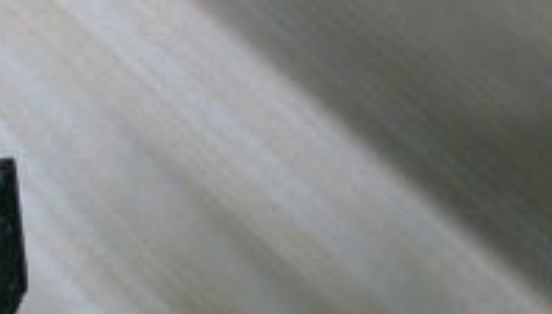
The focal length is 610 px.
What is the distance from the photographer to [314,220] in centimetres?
13.2

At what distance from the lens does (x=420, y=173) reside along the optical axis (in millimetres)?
133

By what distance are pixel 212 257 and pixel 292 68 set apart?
1.80 inches

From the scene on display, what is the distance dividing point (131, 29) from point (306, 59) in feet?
0.135

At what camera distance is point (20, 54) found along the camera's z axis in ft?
0.453

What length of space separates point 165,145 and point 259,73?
0.088 ft

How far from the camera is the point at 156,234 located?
5.22 inches

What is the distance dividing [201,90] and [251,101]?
1.2cm

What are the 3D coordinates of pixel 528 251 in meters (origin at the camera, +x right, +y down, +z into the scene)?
(0.053, 0.020, 0.130)

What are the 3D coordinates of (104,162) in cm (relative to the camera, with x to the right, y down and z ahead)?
(-3.9, 0.1, 13.5)

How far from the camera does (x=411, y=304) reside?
130mm

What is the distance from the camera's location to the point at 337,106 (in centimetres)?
13.5

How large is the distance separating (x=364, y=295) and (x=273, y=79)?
0.051 meters

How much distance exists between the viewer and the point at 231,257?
132 mm

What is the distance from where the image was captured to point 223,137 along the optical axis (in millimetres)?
135

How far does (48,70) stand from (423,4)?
8.7 cm

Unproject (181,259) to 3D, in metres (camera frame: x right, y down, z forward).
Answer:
(-0.021, 0.023, 0.132)

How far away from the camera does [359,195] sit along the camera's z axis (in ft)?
0.435
